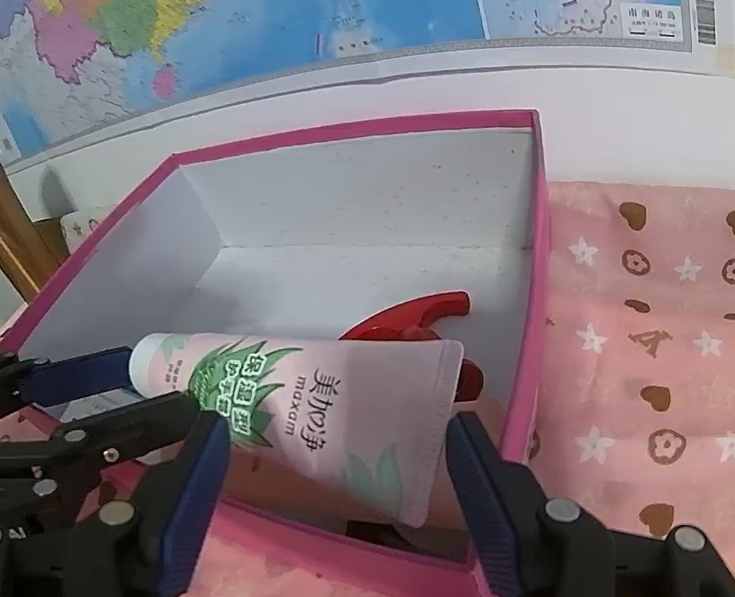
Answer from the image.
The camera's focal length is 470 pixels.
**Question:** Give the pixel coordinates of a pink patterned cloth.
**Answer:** (731,405)

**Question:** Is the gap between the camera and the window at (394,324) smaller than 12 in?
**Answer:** not in the image

